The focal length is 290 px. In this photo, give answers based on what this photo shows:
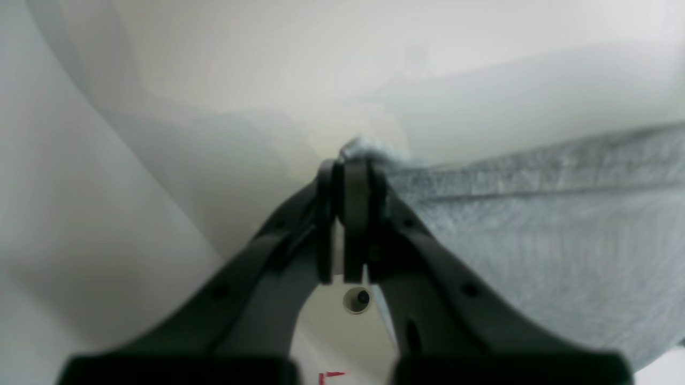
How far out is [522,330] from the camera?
54 millimetres

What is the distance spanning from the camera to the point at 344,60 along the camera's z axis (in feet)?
1.347

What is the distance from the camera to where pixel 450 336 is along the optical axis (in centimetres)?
5.9

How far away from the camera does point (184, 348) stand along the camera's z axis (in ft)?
0.165

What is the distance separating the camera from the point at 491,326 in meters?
0.054

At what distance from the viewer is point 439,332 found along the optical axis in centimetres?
6.4

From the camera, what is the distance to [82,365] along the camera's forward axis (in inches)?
1.65
